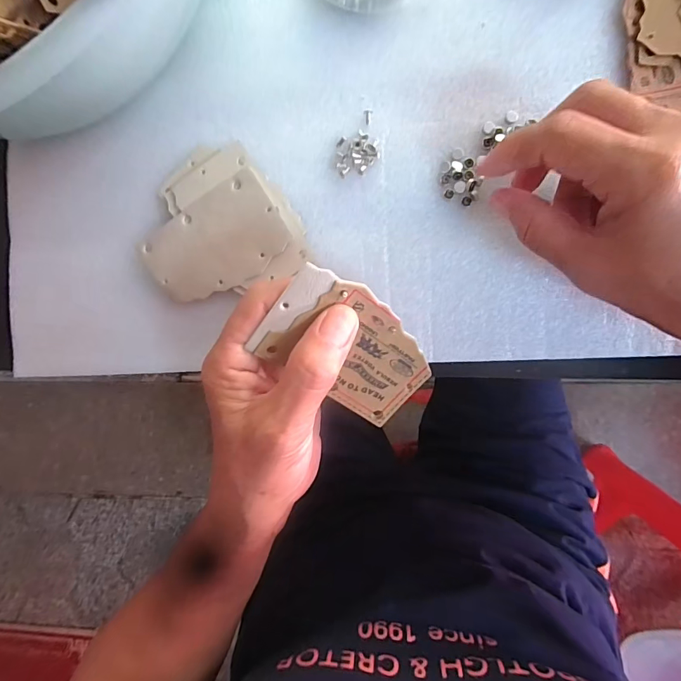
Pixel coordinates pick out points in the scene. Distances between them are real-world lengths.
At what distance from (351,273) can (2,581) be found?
1453 millimetres

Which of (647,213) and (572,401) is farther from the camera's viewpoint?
(572,401)

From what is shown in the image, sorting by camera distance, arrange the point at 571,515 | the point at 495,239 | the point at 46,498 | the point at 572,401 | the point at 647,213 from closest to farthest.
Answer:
the point at 647,213 < the point at 495,239 < the point at 571,515 < the point at 572,401 < the point at 46,498

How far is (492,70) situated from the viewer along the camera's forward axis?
23.8cm

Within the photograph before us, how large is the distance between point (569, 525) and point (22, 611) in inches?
56.04

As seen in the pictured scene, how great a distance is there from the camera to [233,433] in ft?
0.62

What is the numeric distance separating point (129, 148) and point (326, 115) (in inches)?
4.93

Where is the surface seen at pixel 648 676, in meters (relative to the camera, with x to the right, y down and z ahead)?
(0.387, 0.422, 0.517)

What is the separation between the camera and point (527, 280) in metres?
0.24

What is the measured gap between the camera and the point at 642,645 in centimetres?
53.1

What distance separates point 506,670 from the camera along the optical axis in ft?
0.72

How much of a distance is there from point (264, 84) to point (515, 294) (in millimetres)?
197

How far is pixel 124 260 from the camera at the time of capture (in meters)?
0.26

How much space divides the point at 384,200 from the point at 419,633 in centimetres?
26.1

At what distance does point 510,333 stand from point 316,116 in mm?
173

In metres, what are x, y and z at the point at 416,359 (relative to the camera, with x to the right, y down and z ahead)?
(0.038, 0.009, 0.203)

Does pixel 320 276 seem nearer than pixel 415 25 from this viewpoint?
Yes

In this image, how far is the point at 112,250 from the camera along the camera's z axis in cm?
25.9

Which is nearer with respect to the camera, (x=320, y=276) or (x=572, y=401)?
(x=320, y=276)

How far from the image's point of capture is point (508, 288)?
237 millimetres

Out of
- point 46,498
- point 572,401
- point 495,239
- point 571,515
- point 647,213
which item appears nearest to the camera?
point 647,213

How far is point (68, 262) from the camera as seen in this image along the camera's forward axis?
260 mm

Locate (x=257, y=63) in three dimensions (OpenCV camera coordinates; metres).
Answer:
(-0.051, -0.169, 0.251)
